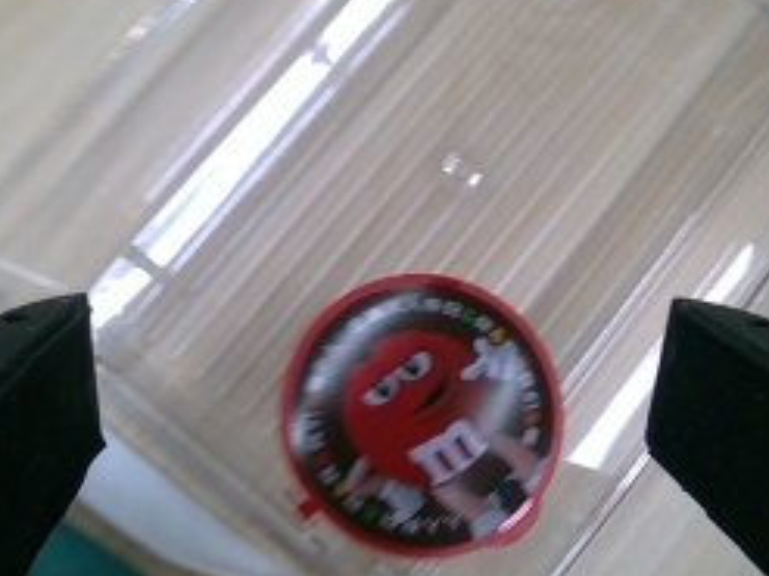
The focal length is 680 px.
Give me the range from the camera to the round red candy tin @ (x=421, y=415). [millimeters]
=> about 155 mm
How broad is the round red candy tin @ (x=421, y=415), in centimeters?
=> about 6.4 cm
